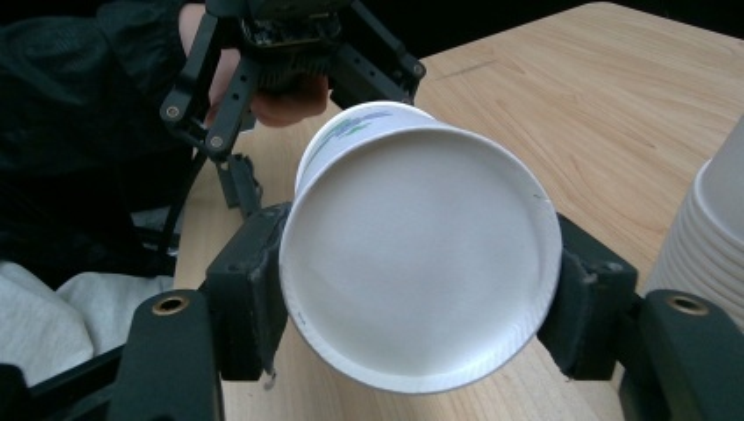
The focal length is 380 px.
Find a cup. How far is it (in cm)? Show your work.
Pixel: (422, 264)
Edge pixels: (293, 204), (547, 312)
Span in the image = sqrt((547 - 293)^2 + (312 - 204)^2) = 276 px
Physical span ≈ 5.3 cm
Depth = focal length * physical span / span in the image = 380 * 5.3 / 276 = 7.3 cm
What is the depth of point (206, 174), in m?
0.43
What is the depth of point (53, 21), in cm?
26.3
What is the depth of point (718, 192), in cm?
13.4
